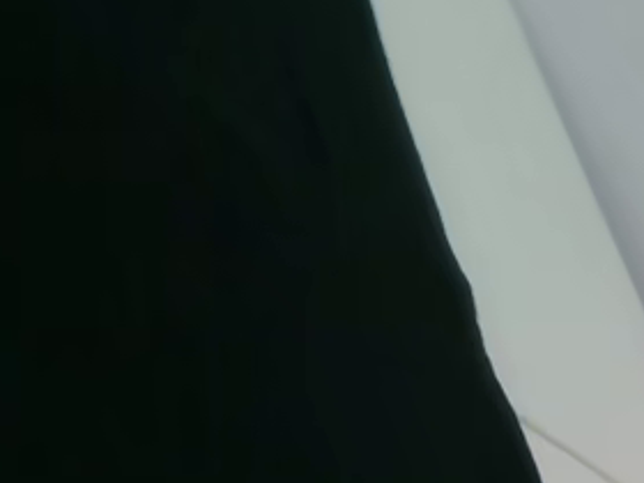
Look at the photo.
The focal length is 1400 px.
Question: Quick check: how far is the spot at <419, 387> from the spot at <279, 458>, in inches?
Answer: about 5.4 in

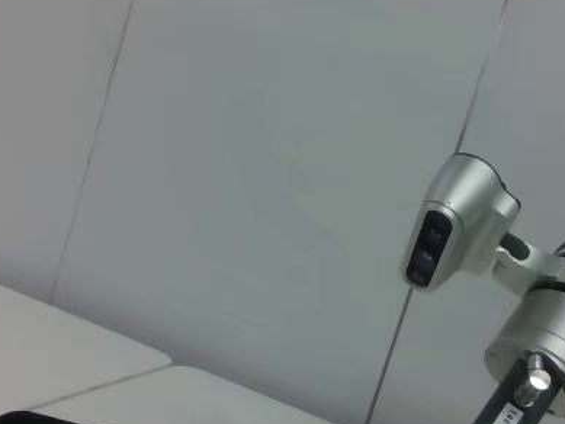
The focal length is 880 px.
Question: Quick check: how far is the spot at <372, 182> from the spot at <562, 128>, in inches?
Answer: about 7.1 in

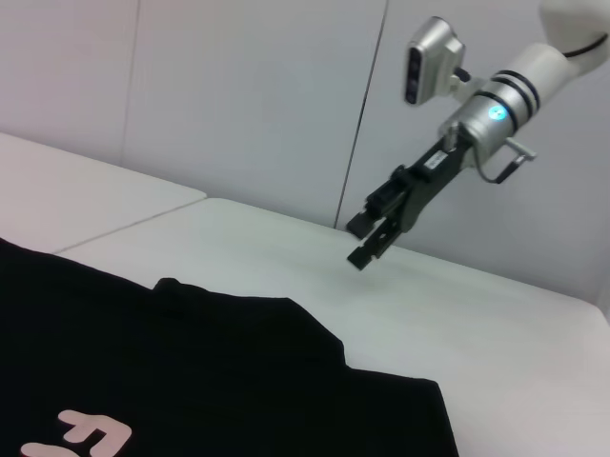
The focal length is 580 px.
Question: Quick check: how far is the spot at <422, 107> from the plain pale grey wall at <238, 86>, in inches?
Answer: about 11.0 in

